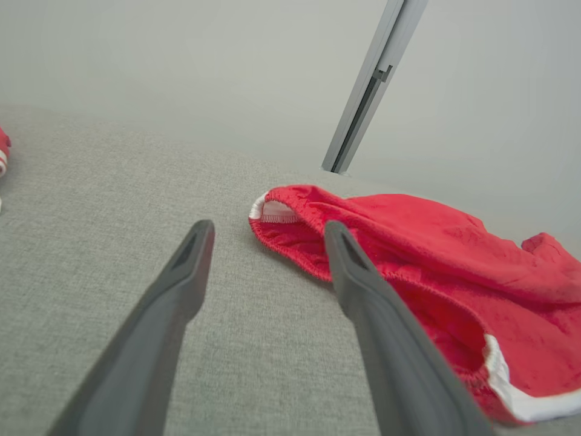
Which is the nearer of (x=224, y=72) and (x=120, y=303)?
(x=120, y=303)

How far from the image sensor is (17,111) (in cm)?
32.3

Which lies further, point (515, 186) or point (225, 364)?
point (515, 186)

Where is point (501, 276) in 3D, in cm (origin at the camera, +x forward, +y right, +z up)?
(23.2, 16.2, -4.5)

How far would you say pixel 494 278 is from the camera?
23.1 cm

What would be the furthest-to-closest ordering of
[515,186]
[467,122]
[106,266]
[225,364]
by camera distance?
[515,186] → [467,122] → [106,266] → [225,364]

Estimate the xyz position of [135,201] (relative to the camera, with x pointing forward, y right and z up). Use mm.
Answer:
(246, -131, 13)

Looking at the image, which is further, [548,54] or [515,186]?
[515,186]

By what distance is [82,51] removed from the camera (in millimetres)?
556

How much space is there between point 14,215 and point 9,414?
140 mm

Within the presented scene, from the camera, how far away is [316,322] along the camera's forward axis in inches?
8.00

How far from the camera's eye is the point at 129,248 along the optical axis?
8.12 inches

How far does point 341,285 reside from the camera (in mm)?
85

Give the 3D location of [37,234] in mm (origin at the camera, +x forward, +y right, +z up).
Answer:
(194, -173, -11)

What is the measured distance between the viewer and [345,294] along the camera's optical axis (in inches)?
3.25

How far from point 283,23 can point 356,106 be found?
23.4cm

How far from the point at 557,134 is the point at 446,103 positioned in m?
0.33

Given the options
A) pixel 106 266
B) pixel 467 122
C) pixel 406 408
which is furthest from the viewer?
pixel 467 122

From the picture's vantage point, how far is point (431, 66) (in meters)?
0.63

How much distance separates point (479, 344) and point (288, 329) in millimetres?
124

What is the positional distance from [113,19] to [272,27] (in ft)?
0.99

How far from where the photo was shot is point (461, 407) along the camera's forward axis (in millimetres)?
53

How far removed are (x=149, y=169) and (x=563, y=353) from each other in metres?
0.39
